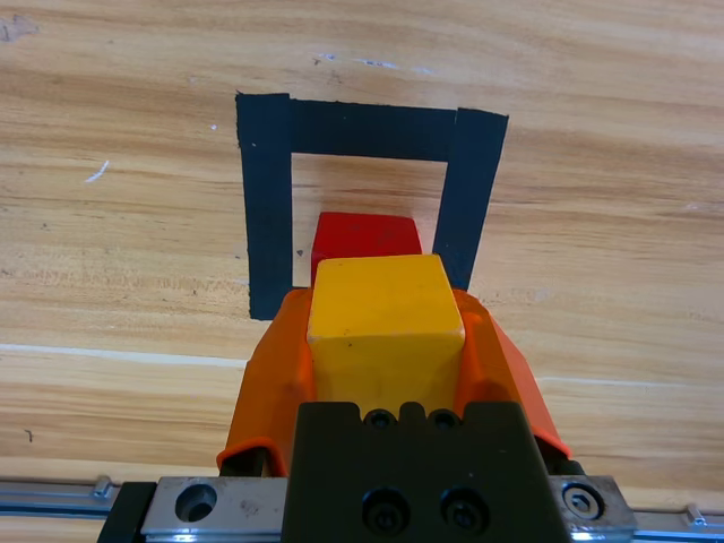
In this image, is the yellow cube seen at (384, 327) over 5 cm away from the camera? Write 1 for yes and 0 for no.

1

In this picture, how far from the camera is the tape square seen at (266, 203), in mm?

185 mm.

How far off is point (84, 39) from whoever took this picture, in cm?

15.4 cm.

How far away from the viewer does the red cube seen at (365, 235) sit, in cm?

17.6 cm.

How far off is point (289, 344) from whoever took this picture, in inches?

4.4 in.

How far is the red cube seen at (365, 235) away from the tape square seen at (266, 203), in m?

0.045 m.

